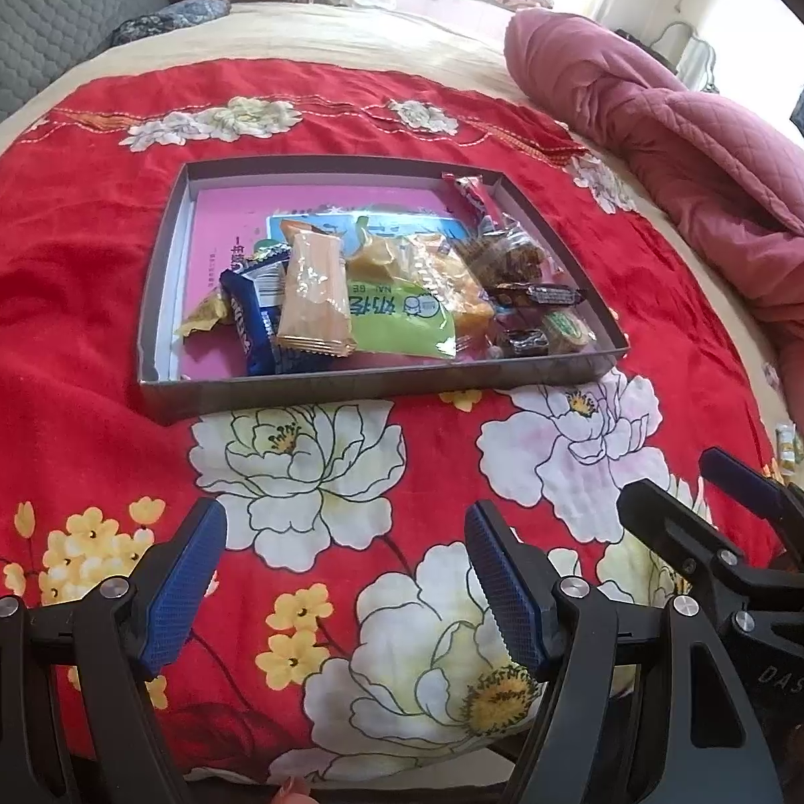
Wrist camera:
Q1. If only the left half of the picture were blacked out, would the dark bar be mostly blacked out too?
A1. No

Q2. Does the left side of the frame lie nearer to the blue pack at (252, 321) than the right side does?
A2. Yes

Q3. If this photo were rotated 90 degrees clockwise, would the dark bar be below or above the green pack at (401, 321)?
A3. Below

